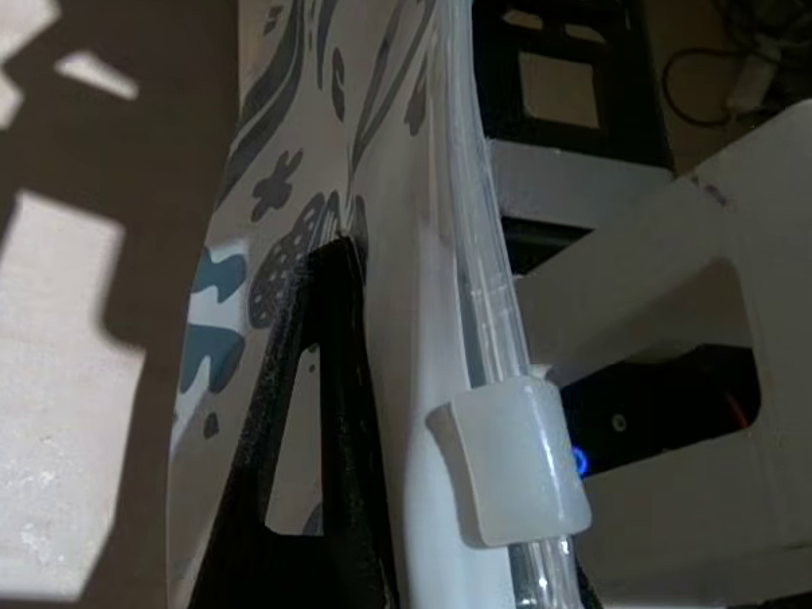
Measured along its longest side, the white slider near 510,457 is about 1.2 centimetres.
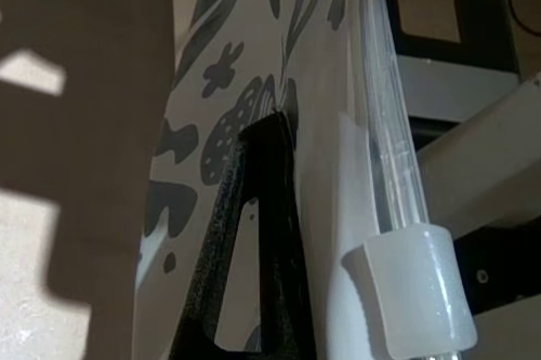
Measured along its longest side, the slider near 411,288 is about 1.2 centimetres.
